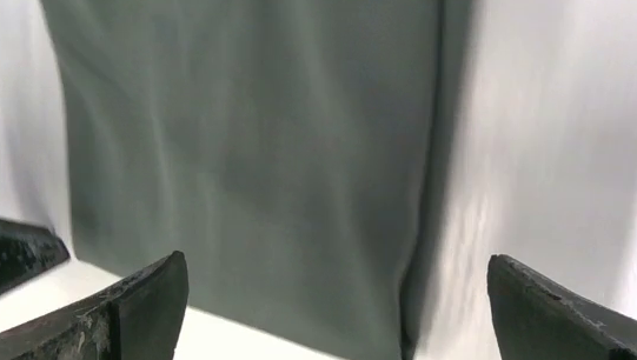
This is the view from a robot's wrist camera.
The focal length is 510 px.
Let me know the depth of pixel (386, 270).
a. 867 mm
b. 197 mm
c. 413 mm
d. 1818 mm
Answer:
b
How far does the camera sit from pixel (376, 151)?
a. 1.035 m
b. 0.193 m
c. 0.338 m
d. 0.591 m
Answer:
b
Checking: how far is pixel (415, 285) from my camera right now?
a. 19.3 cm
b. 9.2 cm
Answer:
a
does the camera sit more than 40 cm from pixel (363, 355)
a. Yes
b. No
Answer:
b
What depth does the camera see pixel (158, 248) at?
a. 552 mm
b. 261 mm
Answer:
b
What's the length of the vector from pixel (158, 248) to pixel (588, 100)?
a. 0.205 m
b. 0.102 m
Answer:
a
